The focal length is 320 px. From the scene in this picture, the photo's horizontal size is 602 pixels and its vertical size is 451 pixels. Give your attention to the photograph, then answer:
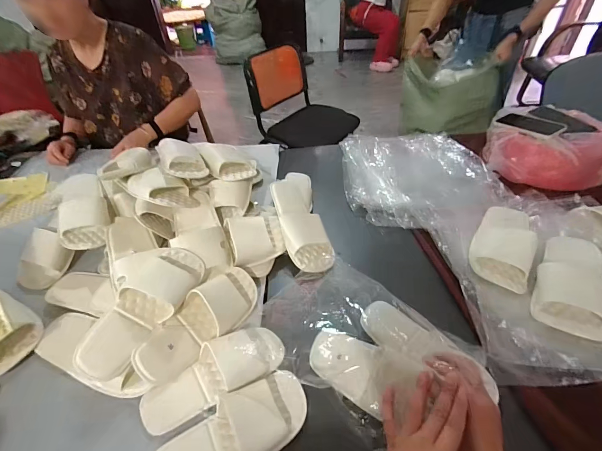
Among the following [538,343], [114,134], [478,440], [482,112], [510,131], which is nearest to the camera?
[478,440]

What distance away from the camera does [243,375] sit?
495 millimetres

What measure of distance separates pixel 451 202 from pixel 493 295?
0.32m

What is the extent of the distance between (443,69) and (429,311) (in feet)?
5.08

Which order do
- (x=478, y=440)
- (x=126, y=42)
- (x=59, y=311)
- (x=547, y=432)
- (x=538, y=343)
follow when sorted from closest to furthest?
(x=478, y=440) → (x=547, y=432) → (x=538, y=343) → (x=59, y=311) → (x=126, y=42)

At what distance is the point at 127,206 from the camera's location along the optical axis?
0.76 meters

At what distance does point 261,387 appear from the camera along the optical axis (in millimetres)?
488

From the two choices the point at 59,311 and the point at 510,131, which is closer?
the point at 59,311

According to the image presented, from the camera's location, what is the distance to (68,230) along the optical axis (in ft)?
2.34

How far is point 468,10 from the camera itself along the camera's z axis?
167.2 cm

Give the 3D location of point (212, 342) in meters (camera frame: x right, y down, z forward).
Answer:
(-0.154, 0.203, 0.547)

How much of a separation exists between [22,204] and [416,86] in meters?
1.71

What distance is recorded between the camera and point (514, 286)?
2.069ft

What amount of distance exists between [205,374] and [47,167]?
103.0 centimetres

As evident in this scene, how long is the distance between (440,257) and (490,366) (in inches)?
9.74

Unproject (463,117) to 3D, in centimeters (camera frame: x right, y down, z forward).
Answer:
(80.2, -53.1, 155.4)

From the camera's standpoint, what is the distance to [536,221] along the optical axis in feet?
2.48

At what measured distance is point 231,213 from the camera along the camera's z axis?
2.578 ft

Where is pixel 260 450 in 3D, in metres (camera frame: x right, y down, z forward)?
(-0.056, 0.310, 0.434)

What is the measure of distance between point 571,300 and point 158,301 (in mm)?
763

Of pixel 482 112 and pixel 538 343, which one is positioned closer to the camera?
pixel 538 343

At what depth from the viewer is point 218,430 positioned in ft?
1.54

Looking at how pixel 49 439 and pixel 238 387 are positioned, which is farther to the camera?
pixel 49 439
